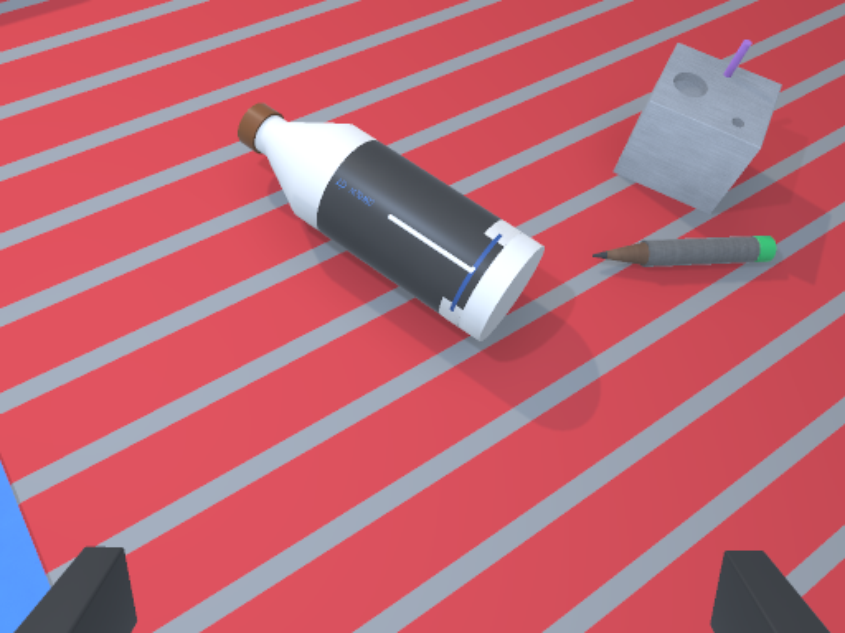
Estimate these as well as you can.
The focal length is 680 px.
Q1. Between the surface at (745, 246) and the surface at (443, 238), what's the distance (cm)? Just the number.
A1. 22

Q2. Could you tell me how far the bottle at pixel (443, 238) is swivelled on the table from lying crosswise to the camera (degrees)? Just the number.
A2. 36

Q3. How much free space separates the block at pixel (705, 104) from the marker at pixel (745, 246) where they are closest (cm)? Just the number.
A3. 3

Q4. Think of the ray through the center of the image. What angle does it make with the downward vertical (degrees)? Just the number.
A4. 29

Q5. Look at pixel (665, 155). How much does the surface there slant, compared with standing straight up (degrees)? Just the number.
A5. 0

